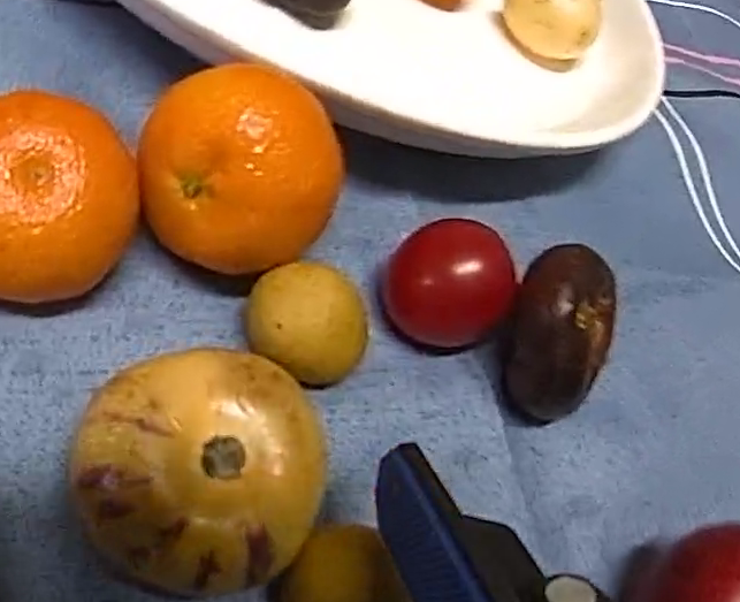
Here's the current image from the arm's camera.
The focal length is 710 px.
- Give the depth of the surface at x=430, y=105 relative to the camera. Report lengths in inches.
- 8.5 inches
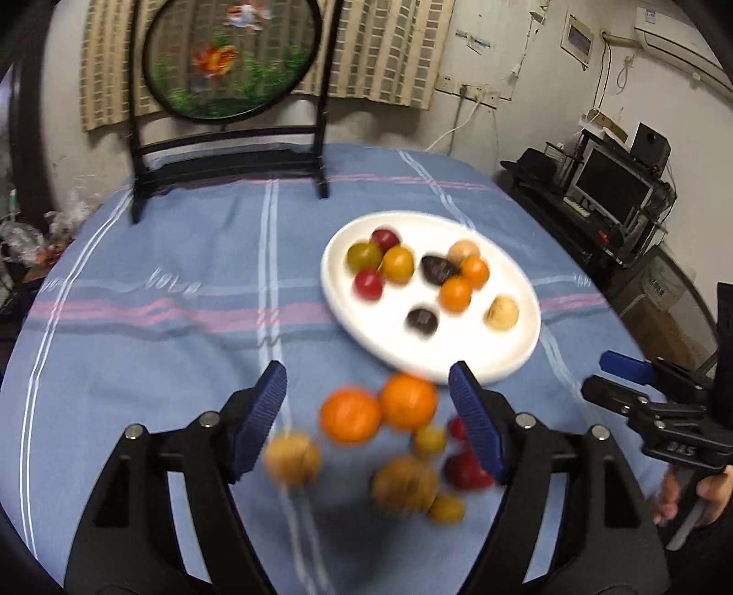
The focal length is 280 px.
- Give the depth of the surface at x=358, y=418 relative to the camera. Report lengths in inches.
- 7.2 inches
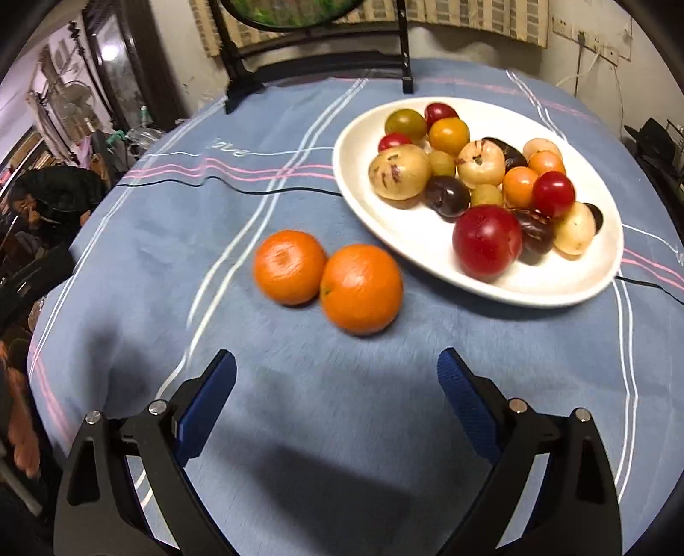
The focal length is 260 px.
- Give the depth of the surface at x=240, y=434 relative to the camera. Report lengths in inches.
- 4.8 inches
